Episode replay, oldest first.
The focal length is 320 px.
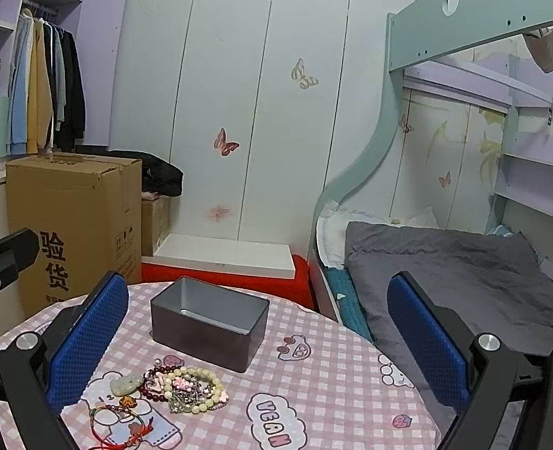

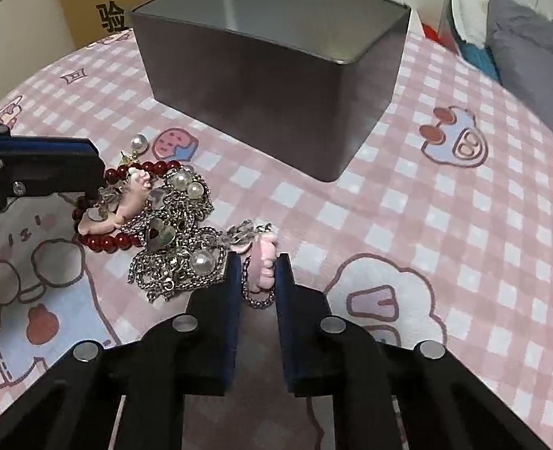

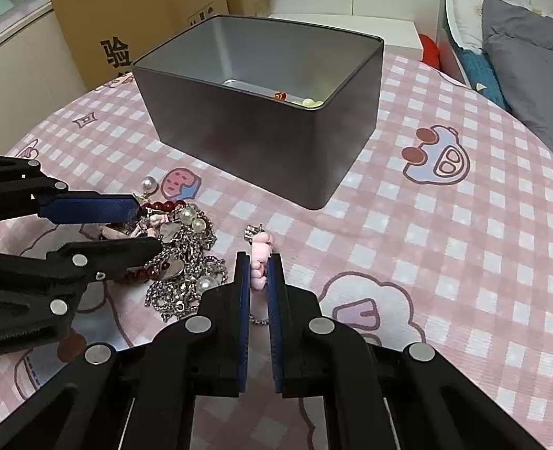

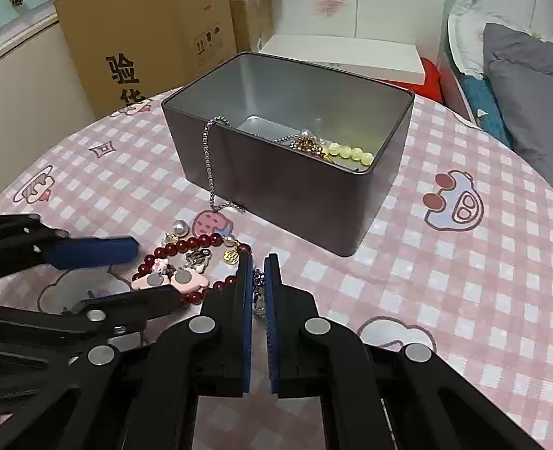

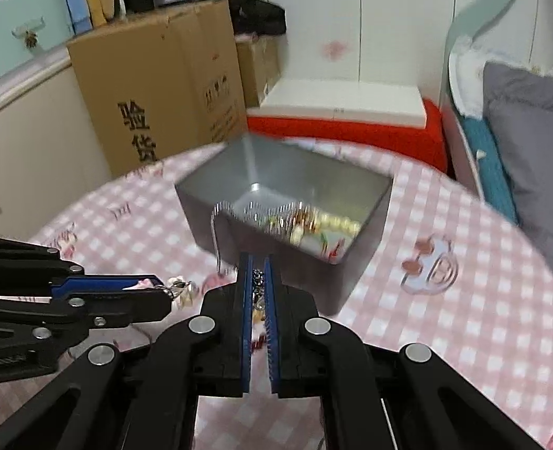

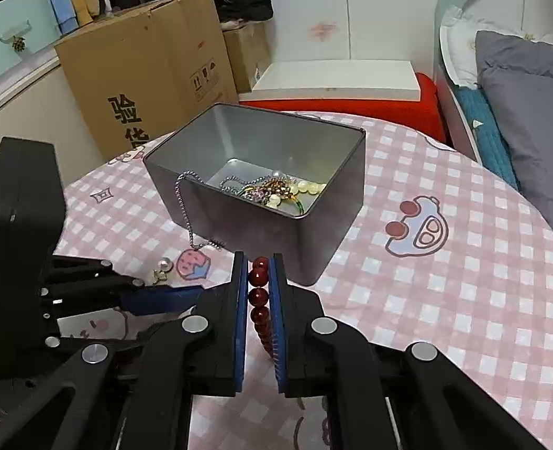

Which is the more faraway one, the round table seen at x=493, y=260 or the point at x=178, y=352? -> The round table seen at x=493, y=260.
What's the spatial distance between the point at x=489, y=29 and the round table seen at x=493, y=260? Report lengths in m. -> 1.22 meters.
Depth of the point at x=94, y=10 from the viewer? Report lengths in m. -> 0.84 meters.
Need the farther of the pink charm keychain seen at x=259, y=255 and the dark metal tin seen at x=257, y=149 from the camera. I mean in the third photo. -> The dark metal tin.
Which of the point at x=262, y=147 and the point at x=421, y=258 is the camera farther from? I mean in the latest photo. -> The point at x=262, y=147.
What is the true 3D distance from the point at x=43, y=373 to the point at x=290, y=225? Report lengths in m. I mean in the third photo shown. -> 0.16 meters.
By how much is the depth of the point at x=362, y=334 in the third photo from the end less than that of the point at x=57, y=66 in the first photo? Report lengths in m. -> 0.89 meters.
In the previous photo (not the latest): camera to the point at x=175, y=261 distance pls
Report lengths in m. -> 0.27 meters.
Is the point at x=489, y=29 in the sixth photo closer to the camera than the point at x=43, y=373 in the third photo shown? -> Nope.
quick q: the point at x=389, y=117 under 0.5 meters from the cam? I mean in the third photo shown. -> Yep.
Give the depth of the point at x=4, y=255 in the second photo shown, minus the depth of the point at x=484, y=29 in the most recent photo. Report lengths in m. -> -0.75 meters.
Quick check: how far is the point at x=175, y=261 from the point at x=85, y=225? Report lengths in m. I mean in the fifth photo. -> 0.13 meters.
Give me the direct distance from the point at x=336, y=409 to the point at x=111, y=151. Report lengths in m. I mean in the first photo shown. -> 1.51 meters.
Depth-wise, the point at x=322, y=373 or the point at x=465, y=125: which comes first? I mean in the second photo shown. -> The point at x=322, y=373.
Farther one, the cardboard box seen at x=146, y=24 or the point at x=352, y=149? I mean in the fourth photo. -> The cardboard box seen at x=146, y=24.
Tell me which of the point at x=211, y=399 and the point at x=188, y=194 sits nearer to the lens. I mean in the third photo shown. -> The point at x=211, y=399.
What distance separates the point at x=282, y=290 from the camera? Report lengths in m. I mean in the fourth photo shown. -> 0.10 meters.
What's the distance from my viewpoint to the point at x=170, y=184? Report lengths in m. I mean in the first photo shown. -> 1.39 meters.
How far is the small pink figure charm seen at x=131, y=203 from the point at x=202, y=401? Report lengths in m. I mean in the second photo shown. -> 0.10 meters.
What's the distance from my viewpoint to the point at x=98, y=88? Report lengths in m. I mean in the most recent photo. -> 0.81 meters.
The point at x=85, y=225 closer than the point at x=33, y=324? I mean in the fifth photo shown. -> Nope.
